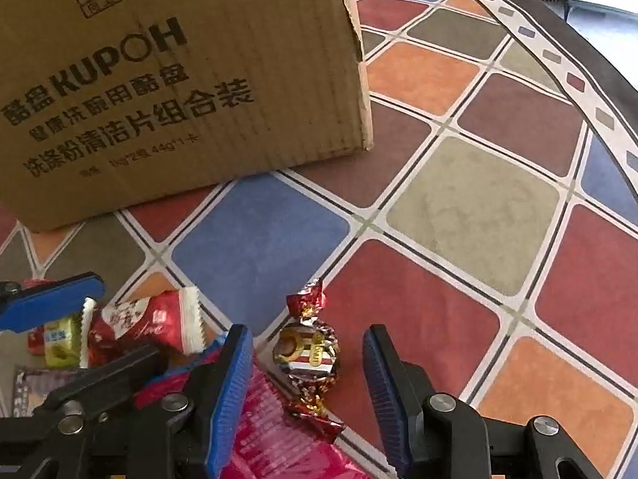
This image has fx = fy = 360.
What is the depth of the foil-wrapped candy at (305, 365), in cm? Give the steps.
True size ≈ 2.0 cm
Endpoints: (282, 371), (338, 357)
Apparent size = √((338 − 282)² + (371 − 357)²) = 58 px
Depth = focal length × true size / apparent size = 360 × 2.0 / 58 = 12.4 cm
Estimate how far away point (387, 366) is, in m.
0.093
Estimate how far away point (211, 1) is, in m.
0.100
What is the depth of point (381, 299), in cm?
13.8
